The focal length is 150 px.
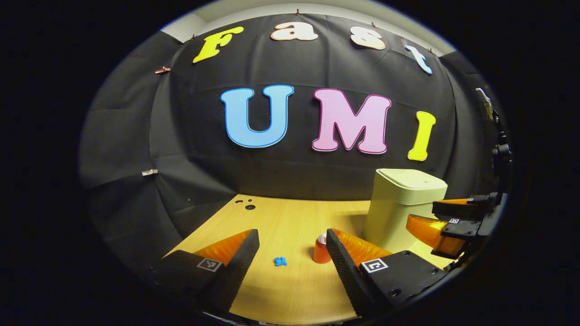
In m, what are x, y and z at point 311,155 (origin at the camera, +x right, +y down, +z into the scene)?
(0.093, -0.061, 0.641)

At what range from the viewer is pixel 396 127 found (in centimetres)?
52.8

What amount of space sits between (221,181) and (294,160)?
44.6 centimetres

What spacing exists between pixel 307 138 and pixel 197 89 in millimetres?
654

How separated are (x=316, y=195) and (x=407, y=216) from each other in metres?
0.504

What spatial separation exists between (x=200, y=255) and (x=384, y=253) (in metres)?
0.146

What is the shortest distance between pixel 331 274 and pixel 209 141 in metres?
0.809

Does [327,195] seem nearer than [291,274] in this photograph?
No

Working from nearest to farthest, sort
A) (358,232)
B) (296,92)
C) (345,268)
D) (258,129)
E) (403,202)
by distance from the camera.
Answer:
(345,268)
(403,202)
(358,232)
(296,92)
(258,129)

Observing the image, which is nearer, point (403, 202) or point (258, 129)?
point (403, 202)

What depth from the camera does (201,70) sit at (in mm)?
496

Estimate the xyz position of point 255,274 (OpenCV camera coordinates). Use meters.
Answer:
(-0.101, 0.343, 0.293)

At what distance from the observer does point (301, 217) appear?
2.052 feet

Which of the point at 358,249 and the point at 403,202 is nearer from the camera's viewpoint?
the point at 358,249

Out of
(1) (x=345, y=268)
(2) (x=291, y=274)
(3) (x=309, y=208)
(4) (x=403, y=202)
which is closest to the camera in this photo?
(1) (x=345, y=268)

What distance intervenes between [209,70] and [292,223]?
94.7 centimetres

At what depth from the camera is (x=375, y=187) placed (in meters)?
0.417

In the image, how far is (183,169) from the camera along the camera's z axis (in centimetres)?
66.1

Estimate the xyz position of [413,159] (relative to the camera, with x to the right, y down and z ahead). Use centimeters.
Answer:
(61.8, -4.5, 53.7)

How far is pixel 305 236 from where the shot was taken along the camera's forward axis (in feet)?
1.611

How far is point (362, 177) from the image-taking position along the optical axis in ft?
2.165

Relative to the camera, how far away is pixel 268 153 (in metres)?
0.659

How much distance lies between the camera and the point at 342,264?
0.085m
